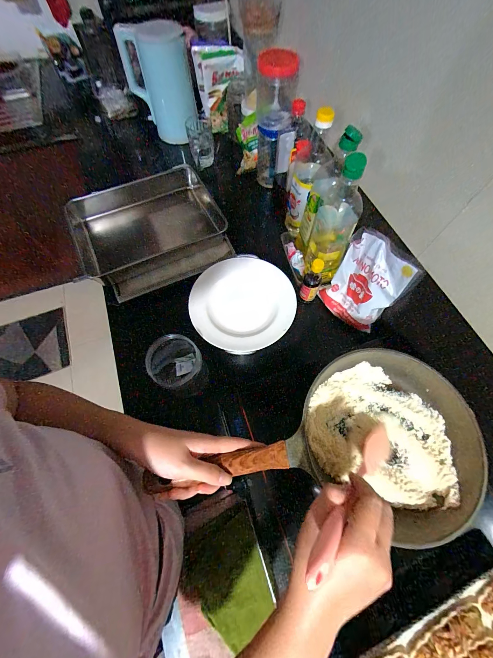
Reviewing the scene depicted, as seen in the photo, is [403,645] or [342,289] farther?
[342,289]

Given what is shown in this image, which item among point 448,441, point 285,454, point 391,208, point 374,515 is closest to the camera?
point 374,515

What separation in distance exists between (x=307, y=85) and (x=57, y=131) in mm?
1103

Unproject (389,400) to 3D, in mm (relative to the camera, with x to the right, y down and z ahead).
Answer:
(236, 118, 419)

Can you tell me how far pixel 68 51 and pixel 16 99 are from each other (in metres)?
0.33

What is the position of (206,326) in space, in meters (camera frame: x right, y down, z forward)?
(-0.078, -0.004, 0.507)

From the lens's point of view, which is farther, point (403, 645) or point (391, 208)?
point (391, 208)

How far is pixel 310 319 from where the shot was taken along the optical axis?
655 millimetres

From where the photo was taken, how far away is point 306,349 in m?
0.65

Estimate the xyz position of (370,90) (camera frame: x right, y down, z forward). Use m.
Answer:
(0.210, -0.400, 0.422)

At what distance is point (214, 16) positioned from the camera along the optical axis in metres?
0.82

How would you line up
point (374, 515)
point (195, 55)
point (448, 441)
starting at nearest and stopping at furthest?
point (374, 515) < point (448, 441) < point (195, 55)

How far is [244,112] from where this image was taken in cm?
76.8

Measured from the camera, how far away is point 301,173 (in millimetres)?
622

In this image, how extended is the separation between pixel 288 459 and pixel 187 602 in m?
0.31

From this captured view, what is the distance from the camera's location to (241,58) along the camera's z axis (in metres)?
0.77

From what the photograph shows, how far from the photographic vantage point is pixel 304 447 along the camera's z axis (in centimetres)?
34.6

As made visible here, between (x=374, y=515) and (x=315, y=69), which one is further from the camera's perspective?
(x=315, y=69)

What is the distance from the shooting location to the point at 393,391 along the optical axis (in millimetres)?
427

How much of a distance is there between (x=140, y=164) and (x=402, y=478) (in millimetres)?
1448

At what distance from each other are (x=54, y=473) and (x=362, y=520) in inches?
10.52

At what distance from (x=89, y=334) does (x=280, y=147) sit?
1841 mm

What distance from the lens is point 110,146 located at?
112.7 centimetres
